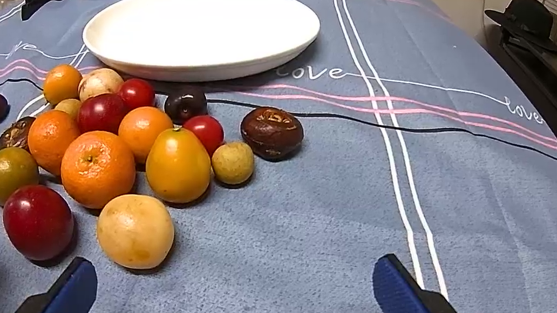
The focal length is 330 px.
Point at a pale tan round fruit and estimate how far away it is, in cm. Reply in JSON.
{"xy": [134, 226], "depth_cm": 14.8}
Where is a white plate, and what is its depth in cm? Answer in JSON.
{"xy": [188, 32], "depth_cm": 36.4}
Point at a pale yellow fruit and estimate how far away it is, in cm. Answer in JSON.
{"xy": [104, 80], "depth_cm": 25.2}
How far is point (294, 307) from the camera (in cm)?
14.6
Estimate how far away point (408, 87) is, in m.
0.28
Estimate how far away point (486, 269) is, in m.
0.15
